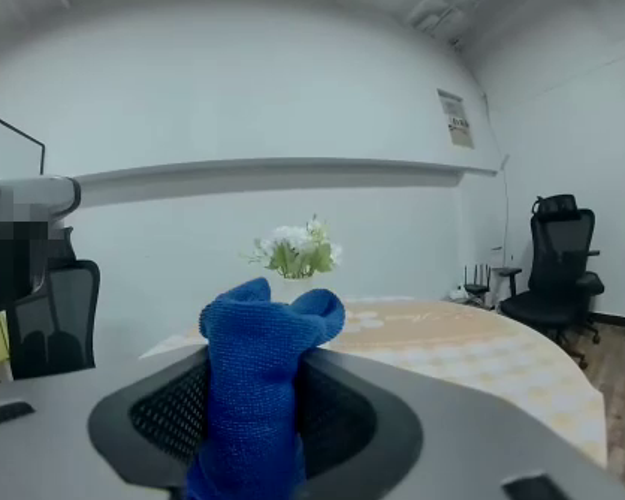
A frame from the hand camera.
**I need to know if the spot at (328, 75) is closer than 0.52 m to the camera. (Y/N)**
N.

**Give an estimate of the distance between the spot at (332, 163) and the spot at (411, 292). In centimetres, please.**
Approx. 115.1 cm.

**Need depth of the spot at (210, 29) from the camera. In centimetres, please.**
Approx. 97.4 cm.

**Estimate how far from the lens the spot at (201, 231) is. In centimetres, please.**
Approx. 116.7 cm.

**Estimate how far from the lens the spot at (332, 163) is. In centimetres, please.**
Approx. 142.2 cm.

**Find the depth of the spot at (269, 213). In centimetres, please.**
Approx. 132.0 cm.

